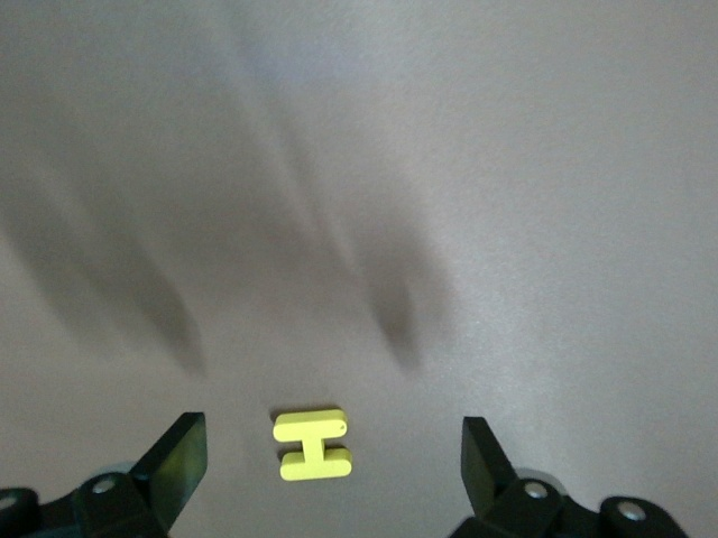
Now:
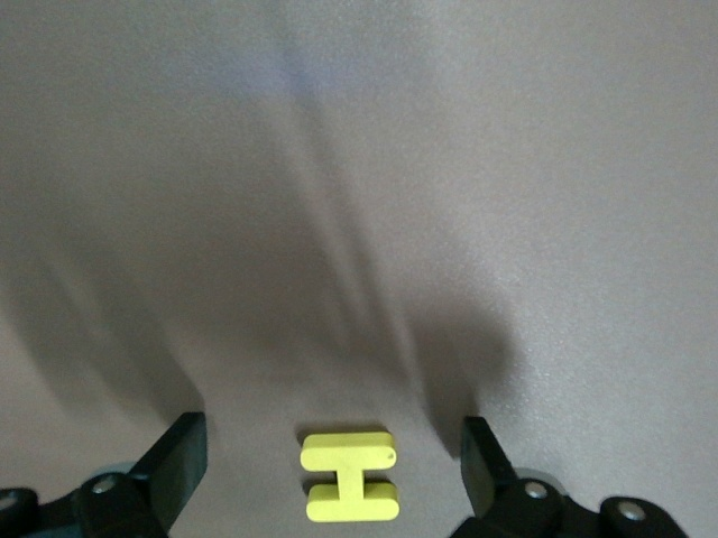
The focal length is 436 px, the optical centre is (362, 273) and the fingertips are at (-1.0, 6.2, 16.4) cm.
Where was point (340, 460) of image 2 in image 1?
[304, 432]
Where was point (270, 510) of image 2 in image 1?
[252, 474]
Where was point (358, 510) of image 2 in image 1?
[320, 470]
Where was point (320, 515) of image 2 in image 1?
[291, 475]
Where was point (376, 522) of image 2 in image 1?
[335, 479]
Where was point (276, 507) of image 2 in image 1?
[256, 471]
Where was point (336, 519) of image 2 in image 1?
[303, 478]
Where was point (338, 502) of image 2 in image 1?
[304, 464]
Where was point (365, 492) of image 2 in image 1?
[325, 456]
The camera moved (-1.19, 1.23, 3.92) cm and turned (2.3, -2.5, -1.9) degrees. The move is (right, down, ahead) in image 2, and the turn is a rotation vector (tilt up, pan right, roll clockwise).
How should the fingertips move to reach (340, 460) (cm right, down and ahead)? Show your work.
Same point in image 1: (304, 432)
Lens distortion: small
Without the rotation = (304, 432) rotated by (-2.3, 2.5, 1.9) degrees = (317, 450)
Disparity in x = 317 - 340 = -23 px
Pixels from centre = 317 - 362 = -45 px
Depth = (focal length × move right - pixels from centre × move ahead) / disparity = (436 × (-1.19) - (-45) × 3.92) / (-23) = (-518.84 - (-176.4)) / (-23) = -342.44 / (-23) = 14.9 cm
Right of the camera = (x - centre x) × depth / focal length = (340 - 362) × 14.9 / 436 = -0.8 cm
Down from the camera = (y - centre y) × depth / focal length = (460 - 273) × 14.9 / 436 = 6.4 cm
From the fingertips = (right, down, depth) - fingertips = (-0.8, 6.4, 14.9) - (-1.0, 6.2, 16.4) = (0.2, 0.2, -1.5) cm
Between the fingers? yes
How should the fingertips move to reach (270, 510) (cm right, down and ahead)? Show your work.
Same point in image 1: (252, 474)
Lens distortion: small
Without the rotation = (252, 474) rotated by (-2.3, 2.5, 1.9) degrees = (263, 490)
Disparity in y = 490 - 510 = -20 px
Pixels from centre = 490 - 273 = 217 px
Depth = (focal length × move down - pixels from centre × move ahead) / disparity = (436 × 1.23 - 217 × 3.92) / (-20) = (536.28 - 850.64) / (-20) = -314.36 / (-20) = 15.7 cm
Right of the camera = (x - centre x) × depth / focal length = (270 - 362) × 15.7 / 436 = -3.3 cm
Down from the camera = (y - centre y) × depth / focal length = (510 - 273) × 15.7 / 436 = 8.5 cm
From the fingertips = (right, down, depth) - fingertips = (-3.3, 8.5, 15.7) - (-1.0, 6.2, 16.4) = (-2.3, 2.3, -0.7) cm
Between the fingers? no
